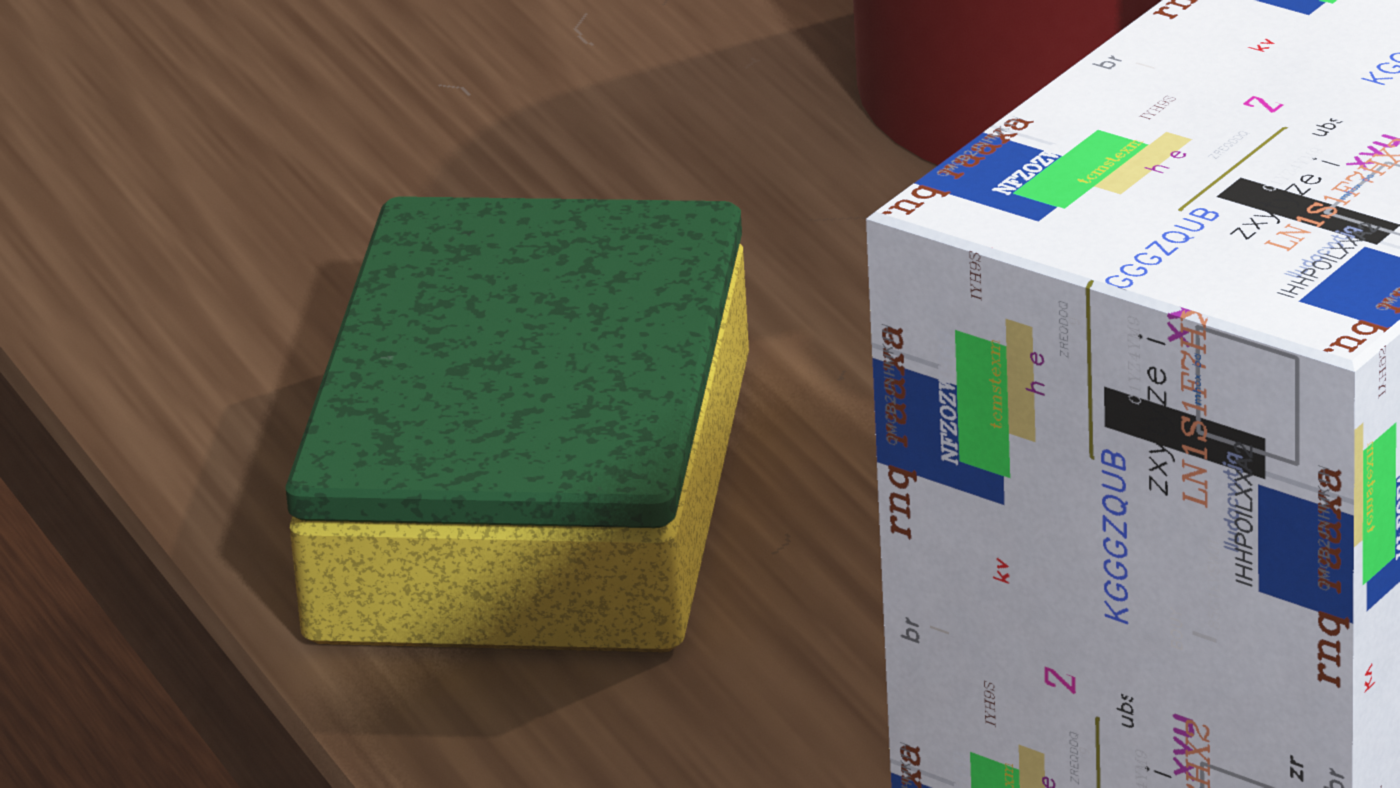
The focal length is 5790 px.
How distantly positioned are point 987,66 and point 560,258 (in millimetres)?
100

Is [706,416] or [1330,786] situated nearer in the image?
[1330,786]

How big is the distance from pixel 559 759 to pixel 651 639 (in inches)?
1.16

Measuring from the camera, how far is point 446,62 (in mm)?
1057

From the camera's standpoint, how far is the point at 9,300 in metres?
0.991

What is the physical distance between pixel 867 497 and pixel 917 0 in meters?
0.115

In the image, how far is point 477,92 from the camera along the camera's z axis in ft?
3.433

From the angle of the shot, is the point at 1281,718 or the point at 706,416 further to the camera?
the point at 706,416

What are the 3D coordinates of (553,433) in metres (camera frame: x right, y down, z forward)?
(-0.022, 0.006, 0.888)

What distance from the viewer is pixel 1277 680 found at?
650mm

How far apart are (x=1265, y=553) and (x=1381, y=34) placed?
7.7 cm

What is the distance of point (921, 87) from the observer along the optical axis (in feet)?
3.306

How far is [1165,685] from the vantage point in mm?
661

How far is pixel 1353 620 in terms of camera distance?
25.15 inches

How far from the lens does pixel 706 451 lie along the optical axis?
90.9cm

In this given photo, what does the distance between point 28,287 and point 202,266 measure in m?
0.030

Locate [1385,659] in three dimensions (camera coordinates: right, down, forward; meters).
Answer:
(0.077, 0.030, 0.648)

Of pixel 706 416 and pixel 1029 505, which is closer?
pixel 1029 505

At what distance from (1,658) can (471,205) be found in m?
1.135

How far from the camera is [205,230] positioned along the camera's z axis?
1.008 m

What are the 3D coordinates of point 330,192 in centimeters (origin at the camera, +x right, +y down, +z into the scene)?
(-6.5, -3.5, 101.8)
